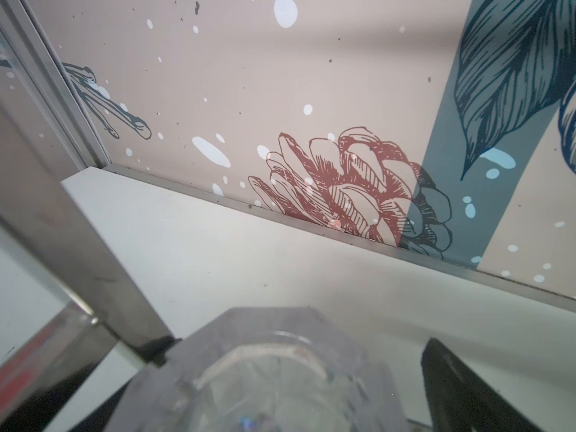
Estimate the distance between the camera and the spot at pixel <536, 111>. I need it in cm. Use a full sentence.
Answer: The distance between the lens and the spot at pixel <536, 111> is 17.8 cm.
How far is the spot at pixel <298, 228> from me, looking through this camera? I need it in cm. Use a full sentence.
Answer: The spot at pixel <298, 228> has a depth from the camera of 30.9 cm.
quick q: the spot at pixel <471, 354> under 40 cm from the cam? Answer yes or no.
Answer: yes
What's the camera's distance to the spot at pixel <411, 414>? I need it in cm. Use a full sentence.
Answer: The distance between the lens and the spot at pixel <411, 414> is 16.4 cm.
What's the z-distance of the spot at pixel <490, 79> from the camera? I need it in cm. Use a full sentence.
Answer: The depth of the spot at pixel <490, 79> is 18.1 cm.
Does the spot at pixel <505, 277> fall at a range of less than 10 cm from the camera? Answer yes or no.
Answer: no
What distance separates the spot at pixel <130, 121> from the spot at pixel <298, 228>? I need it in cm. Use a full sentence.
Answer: The direct distance between the spot at pixel <130, 121> and the spot at pixel <298, 228> works out to 31.7 cm.
